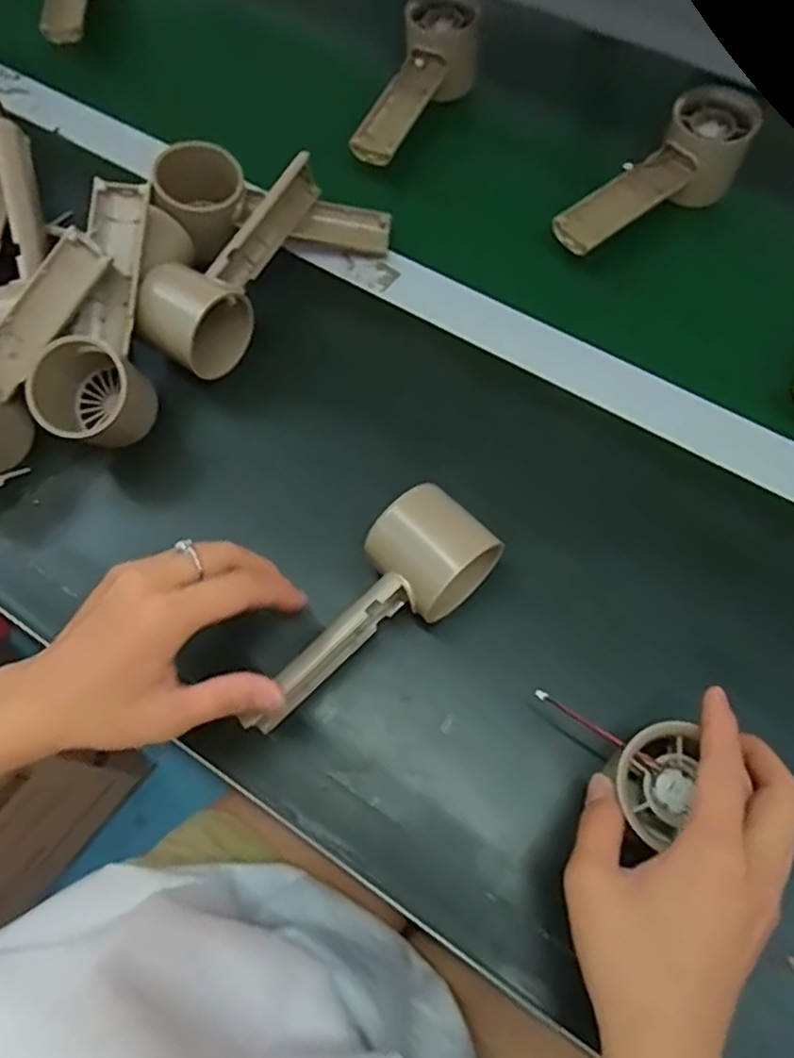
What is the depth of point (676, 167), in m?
0.459
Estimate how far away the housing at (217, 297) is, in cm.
46.2
